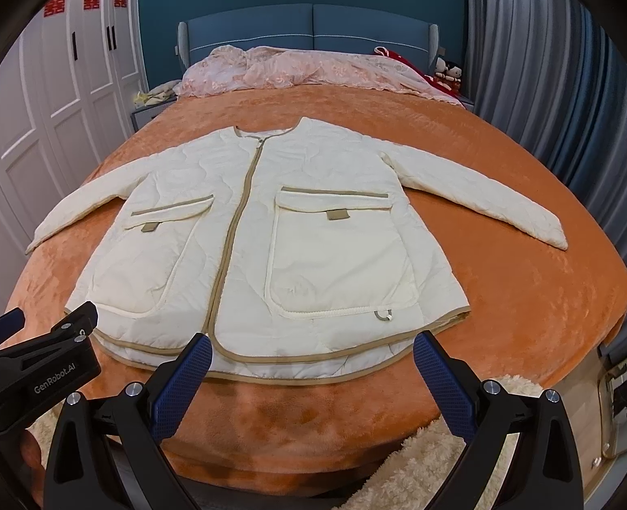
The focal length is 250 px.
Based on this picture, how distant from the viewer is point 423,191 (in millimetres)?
422

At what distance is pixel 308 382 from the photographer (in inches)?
7.97

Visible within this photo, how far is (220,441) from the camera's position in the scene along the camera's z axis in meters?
0.169

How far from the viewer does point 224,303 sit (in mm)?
241

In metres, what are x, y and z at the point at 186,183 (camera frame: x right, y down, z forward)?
(-0.235, -0.135, 0.414)

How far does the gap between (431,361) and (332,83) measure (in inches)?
59.17

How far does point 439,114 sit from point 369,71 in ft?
1.949

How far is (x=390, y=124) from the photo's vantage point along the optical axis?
70.8 centimetres

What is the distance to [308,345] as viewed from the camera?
212 mm

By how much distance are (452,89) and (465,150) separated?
5.637 feet

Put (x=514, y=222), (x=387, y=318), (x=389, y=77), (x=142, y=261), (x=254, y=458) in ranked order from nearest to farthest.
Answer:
(x=254, y=458)
(x=387, y=318)
(x=142, y=261)
(x=514, y=222)
(x=389, y=77)

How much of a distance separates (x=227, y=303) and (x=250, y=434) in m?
0.130

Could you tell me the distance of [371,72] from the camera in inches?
47.14

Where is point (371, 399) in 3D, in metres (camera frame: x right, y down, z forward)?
(0.054, 0.132, 0.199)

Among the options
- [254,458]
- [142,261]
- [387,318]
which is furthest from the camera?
[142,261]

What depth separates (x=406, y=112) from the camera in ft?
2.847

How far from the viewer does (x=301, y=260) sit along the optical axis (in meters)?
0.276

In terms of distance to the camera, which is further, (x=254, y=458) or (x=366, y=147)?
(x=366, y=147)

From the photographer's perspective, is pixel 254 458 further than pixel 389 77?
No

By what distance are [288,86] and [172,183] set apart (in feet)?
3.482

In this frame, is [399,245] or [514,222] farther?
[514,222]

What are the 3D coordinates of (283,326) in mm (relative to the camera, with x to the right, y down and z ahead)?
(-28, 65, 224)

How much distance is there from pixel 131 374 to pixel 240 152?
1.498ft
